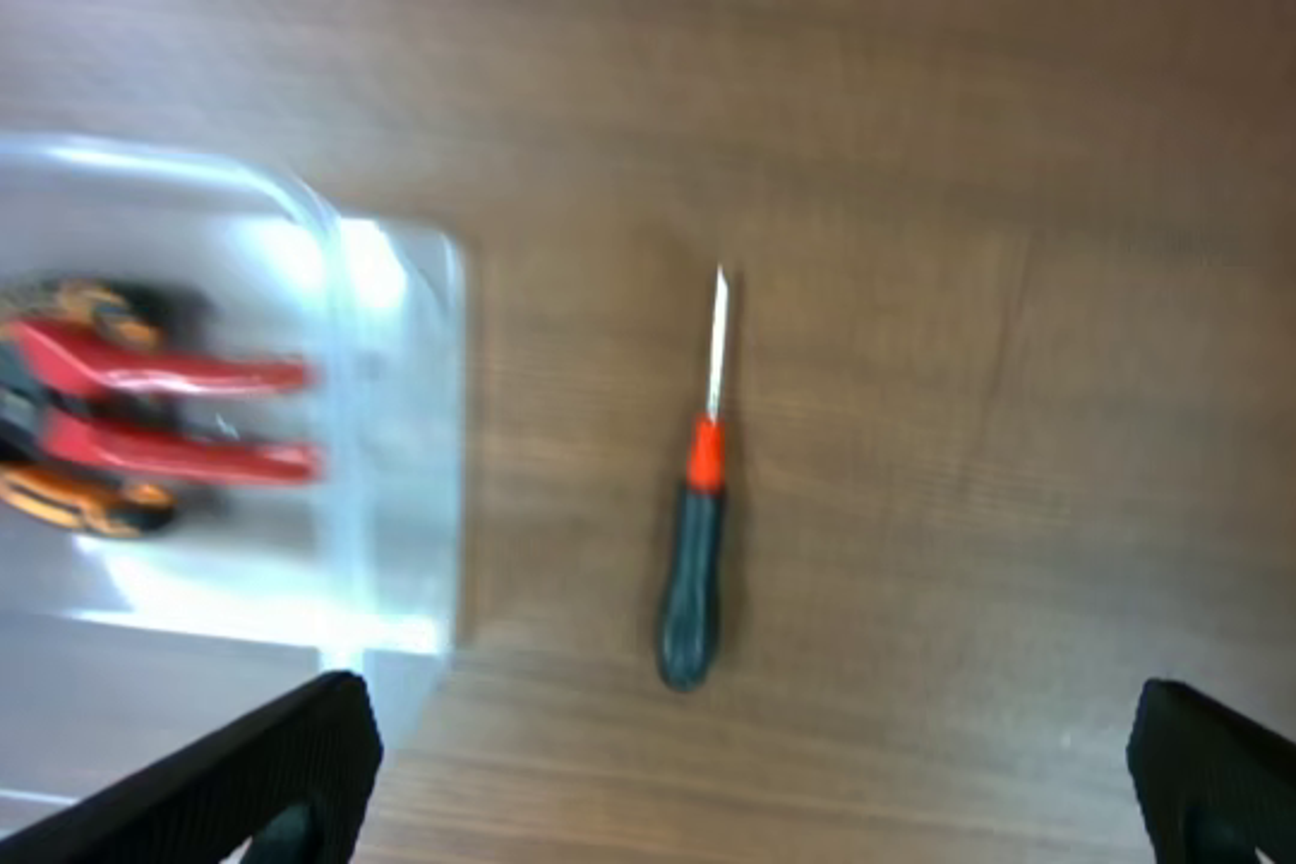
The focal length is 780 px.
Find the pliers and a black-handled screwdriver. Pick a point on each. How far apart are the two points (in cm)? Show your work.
Pliers: pixel (87, 373), depth ≈ 24.6 cm
Black-handled screwdriver: pixel (692, 598), depth ≈ 26.8 cm
Offset in the image plane ≈ 20.6 cm
Depth offset = 26.8 − 24.6 = 2.2 cm
Distance = √(offset in the image plane² + depth offset²) = √(20.6² + 2.2²) = 20.7 cm
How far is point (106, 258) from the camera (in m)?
0.27
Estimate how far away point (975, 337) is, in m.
0.26
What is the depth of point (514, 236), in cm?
26.1
